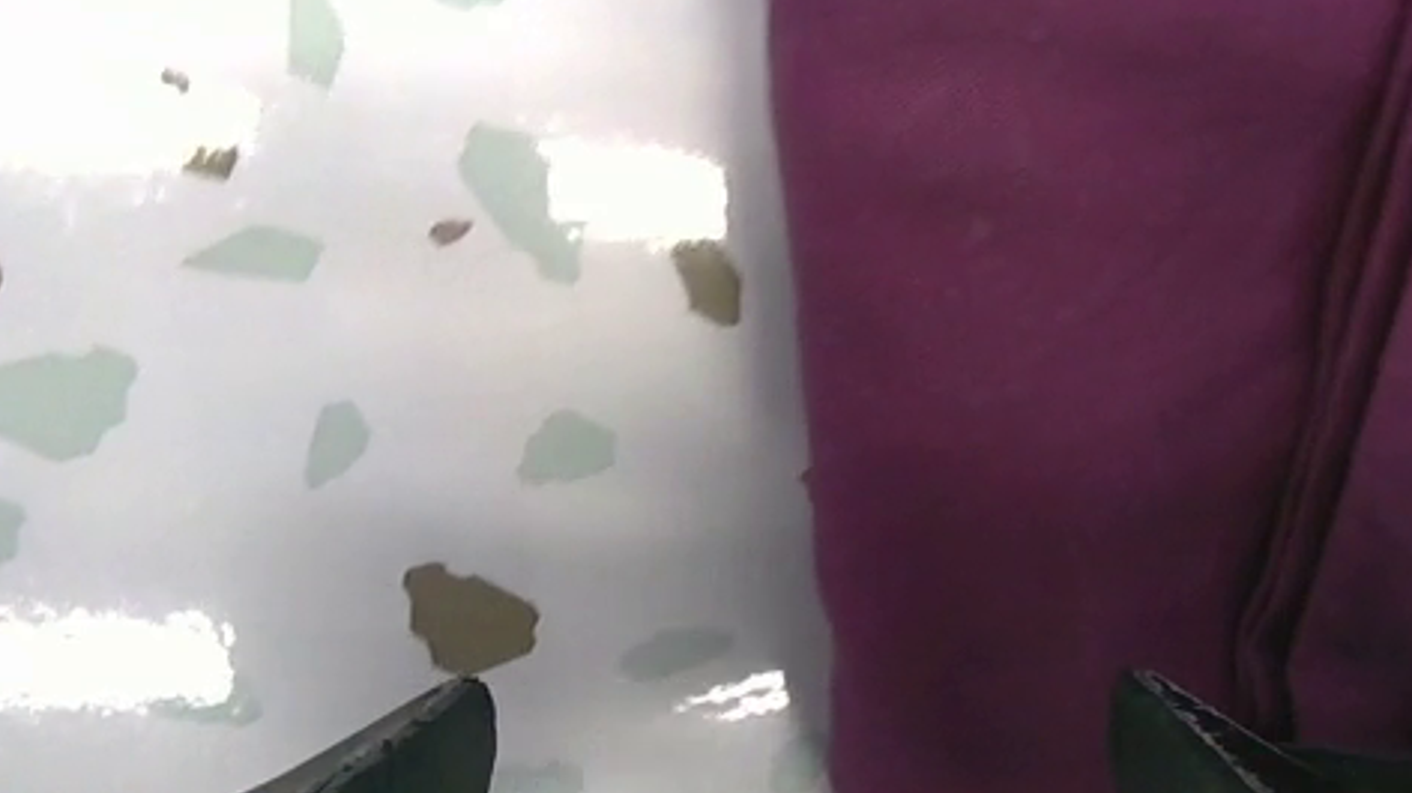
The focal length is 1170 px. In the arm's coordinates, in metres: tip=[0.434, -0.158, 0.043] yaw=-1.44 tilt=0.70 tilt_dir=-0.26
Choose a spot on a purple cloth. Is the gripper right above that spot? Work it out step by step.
Purple cloth: pixel (1296, 178)
Going straight down, the gripper lands at: (746, 623)
Offset right in the picture ≈ 0.073 m
Offset up in the picture ≈ 0.066 m
Picture right, in the arm's axes = (cos(yaw), sin(yaw)) = (cos(-1.44), sin(-1.44)) = (0.130, -0.991)
Picture up, in the arm's axes = (-sin(yaw), cos(yaw)) = (0.991, 0.130)
Move = offset right · picture right + offset up · picture up = 0.073 · (0.130, -0.991) + 0.066 · (0.991, 0.130) = (0.075, -0.064) m
New position = tip + move = (0.434, -0.158) + (0.075, -0.064) = (0.509, -0.222) m
Length of the move = √(0.075² + (-0.064)²) = 0.099 m
Lined up (within 0.02 m)? 0.099 ≥ 0.02, so no
